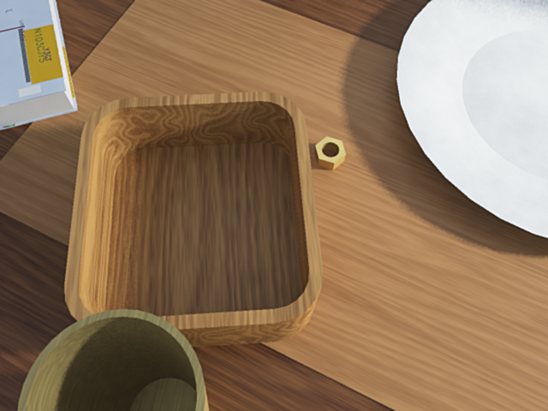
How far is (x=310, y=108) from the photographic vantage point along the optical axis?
38.2cm

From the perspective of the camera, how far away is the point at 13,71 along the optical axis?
0.363 metres

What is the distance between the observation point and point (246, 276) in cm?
32.1

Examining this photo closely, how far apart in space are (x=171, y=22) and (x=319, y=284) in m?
0.266

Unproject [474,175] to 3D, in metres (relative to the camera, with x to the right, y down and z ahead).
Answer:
(0.136, -0.020, 0.342)

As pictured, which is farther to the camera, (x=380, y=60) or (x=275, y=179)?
(x=380, y=60)

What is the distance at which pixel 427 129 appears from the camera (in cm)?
35.6

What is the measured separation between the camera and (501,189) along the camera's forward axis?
339mm

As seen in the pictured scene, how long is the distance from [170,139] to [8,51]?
0.459ft

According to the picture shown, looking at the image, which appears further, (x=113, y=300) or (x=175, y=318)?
(x=113, y=300)

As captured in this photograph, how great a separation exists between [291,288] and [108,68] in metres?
0.225

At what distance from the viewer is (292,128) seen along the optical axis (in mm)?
321

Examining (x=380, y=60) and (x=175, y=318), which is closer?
(x=175, y=318)

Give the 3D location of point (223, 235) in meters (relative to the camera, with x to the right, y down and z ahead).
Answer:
(-0.034, 0.020, 0.333)

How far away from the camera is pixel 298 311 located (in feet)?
0.863

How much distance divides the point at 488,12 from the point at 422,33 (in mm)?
66

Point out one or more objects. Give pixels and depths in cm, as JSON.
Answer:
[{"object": "nut", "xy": [332, 146], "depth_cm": 36.2}]

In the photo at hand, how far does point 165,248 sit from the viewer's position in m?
0.329
